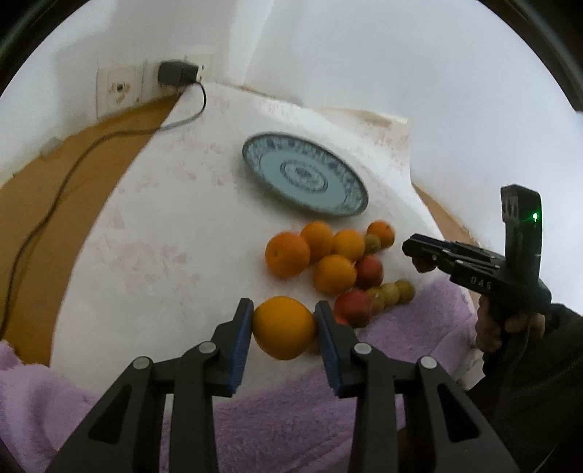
Give me the depth of the point at (x=108, y=332).
Answer: About 103 millimetres.
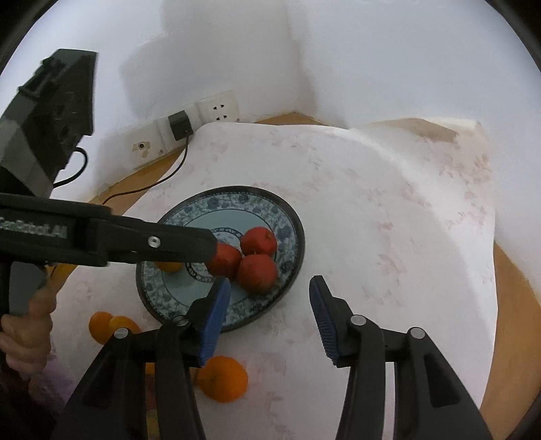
Give me the depth of the point at (x=109, y=126).
Answer: About 296 millimetres.
